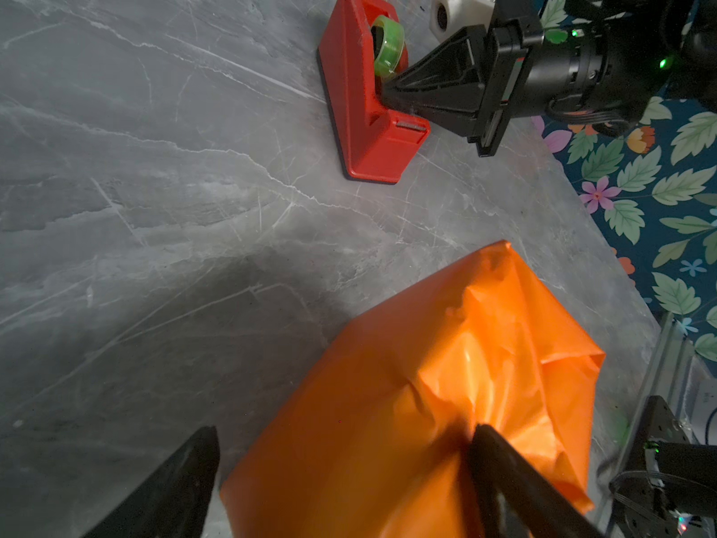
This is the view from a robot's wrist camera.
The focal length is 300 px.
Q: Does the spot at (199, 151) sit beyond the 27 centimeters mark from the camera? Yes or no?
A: no
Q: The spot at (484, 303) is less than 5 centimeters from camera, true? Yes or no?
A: no
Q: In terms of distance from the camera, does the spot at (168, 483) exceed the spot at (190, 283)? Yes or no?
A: no
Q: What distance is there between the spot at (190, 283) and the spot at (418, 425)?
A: 16.1 centimeters
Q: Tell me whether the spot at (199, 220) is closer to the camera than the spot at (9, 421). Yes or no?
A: no
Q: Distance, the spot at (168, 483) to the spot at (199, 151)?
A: 20.6 centimeters
